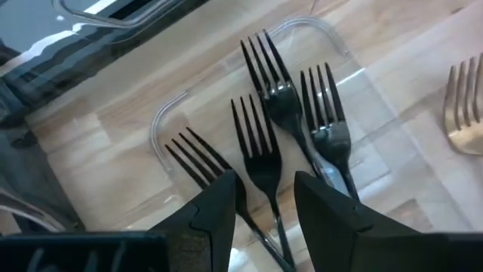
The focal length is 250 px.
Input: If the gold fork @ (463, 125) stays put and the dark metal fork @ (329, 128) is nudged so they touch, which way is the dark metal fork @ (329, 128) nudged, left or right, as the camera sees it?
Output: Right.
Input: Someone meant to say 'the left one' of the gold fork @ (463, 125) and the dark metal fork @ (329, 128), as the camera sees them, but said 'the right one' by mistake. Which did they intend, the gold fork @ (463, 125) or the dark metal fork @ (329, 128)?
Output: The dark metal fork.
